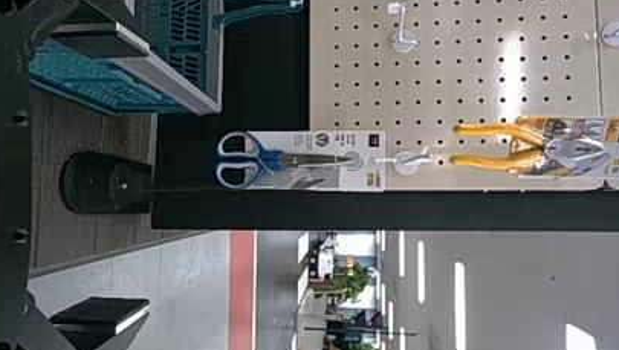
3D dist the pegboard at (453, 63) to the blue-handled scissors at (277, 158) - 0.288 m.
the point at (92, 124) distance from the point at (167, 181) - 0.146 m.
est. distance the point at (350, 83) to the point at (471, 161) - 0.201 m.
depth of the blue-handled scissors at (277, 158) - 0.407 m.
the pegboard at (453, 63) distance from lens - 0.472 m.
